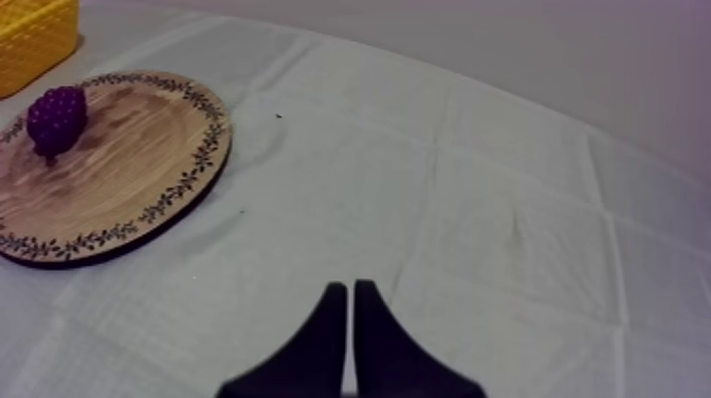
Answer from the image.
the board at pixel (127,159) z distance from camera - 12.9 in
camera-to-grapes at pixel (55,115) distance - 11.6 in
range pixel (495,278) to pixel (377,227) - 4.4 in
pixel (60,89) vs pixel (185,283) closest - pixel (185,283)
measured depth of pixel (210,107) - 15.5 in
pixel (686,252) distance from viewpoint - 16.4 in
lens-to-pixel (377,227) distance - 13.6 in
